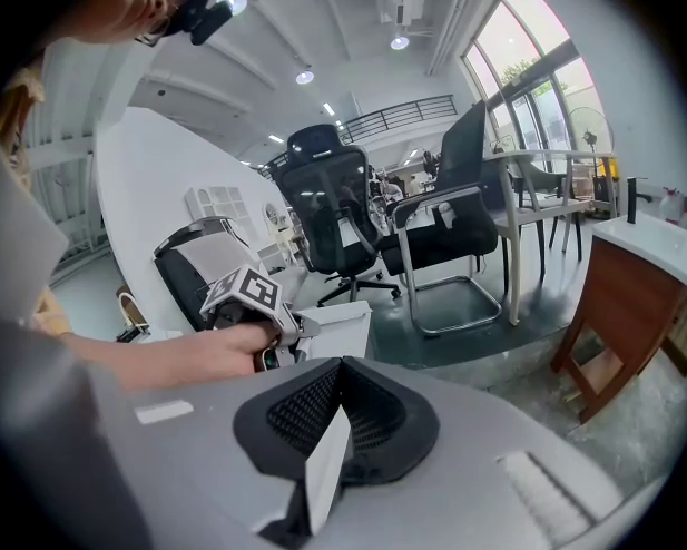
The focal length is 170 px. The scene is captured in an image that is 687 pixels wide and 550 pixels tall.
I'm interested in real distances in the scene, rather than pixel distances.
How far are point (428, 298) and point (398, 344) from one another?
1.319 feet

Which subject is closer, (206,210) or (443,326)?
(443,326)

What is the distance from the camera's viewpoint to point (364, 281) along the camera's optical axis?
4.035ft

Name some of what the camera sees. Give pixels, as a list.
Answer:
- thin white strip [326,465]

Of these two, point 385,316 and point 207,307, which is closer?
point 207,307

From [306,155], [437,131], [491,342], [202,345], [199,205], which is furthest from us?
[437,131]

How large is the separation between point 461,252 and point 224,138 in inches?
303.49

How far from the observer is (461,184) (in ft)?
1.856

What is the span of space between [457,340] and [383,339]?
0.370 metres

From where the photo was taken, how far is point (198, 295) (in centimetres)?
97.2

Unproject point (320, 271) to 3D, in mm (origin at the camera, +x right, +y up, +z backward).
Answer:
(-142, 24, -1007)

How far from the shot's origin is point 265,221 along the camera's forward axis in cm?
333.2

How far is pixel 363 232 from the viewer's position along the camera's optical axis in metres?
0.947

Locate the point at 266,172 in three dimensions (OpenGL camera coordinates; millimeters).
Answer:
(-3015, 4059, -5632)

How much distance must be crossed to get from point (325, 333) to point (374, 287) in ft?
2.958

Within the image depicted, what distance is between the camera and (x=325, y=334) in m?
0.336

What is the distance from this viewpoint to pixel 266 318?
0.663 feet

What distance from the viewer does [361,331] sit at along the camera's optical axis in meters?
0.313
